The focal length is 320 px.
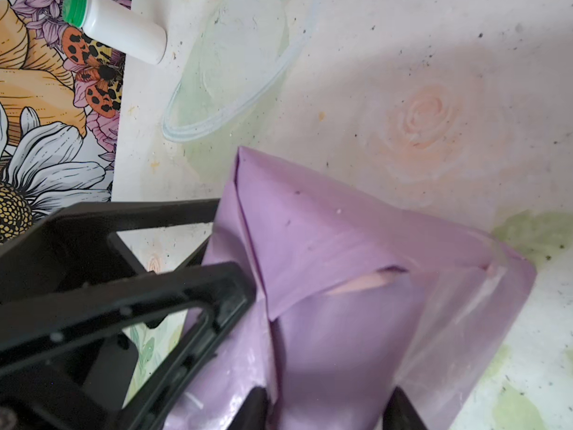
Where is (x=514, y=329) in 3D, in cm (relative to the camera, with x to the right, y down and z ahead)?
(12.0, 5.6, 14.9)

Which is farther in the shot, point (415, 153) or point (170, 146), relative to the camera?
point (170, 146)

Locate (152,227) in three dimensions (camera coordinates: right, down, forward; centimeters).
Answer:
(-6.1, 0.6, 15.6)

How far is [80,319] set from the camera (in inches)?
3.43

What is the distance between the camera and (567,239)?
13.7cm

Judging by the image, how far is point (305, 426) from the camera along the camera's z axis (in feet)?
0.259

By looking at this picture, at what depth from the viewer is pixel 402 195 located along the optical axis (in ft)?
0.658

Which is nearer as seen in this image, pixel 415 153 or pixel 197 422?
pixel 197 422

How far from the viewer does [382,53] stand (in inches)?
8.76

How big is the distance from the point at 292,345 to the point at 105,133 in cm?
65.5

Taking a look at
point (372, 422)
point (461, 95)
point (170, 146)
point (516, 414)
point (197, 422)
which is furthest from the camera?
point (170, 146)

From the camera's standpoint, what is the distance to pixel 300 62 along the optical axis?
282 millimetres

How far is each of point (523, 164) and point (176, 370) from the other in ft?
0.597

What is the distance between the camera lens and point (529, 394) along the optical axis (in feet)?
0.465

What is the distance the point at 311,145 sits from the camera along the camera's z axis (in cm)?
26.4

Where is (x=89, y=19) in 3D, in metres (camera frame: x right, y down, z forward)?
(-0.231, -0.218, 0.419)

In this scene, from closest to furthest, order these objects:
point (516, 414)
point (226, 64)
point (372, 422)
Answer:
point (372, 422) < point (516, 414) < point (226, 64)

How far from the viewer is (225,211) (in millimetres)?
114

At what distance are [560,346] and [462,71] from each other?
15.0cm

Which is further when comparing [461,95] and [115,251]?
[461,95]

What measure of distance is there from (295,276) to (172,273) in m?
0.037

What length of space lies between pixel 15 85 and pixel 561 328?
716mm

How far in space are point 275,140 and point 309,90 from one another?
0.168 ft
